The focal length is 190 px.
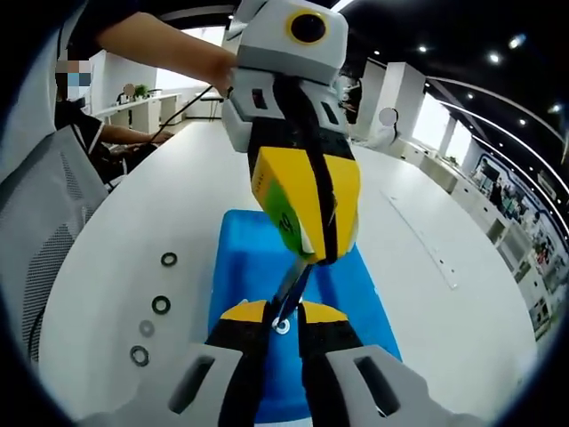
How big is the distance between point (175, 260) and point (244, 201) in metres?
0.14

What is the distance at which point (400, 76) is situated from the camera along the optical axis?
2459 mm

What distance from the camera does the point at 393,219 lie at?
336 mm

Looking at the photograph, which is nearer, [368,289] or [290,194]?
[290,194]

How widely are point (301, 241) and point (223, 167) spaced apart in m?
0.34

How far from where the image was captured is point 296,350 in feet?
0.42

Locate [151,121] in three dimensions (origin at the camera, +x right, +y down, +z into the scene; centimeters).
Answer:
(-234.0, -167.6, 231.5)

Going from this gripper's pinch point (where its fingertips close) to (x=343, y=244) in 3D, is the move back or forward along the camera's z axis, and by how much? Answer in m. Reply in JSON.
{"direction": "back", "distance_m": 0.054}

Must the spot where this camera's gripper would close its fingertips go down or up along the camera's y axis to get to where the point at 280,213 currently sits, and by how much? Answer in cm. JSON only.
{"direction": "up", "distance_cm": 6.4}

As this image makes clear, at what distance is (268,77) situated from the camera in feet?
0.33

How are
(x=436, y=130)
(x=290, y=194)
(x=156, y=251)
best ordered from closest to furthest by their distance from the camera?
1. (x=290, y=194)
2. (x=156, y=251)
3. (x=436, y=130)

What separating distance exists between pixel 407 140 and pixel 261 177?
4.68 metres

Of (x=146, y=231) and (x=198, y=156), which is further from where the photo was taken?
(x=198, y=156)

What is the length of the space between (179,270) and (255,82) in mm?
180

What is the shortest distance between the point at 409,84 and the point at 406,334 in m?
4.46

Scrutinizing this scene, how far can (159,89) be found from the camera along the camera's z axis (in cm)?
274.0

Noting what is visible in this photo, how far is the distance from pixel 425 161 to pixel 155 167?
3113mm

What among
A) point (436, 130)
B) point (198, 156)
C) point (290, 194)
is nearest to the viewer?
point (290, 194)

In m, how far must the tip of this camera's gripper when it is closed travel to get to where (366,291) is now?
0.06

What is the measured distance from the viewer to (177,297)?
141 millimetres

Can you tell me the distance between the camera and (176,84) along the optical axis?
293.4 cm

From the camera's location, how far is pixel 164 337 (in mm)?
108

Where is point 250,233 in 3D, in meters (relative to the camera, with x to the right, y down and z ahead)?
(-0.036, 0.016, 0.185)

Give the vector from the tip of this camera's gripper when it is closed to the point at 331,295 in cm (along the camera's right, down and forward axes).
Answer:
(4.1, 1.7, 5.0)

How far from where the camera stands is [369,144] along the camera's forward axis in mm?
1981

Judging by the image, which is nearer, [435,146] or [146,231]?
[146,231]

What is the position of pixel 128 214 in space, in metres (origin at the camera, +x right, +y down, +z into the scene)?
(-0.227, -0.004, 0.200)
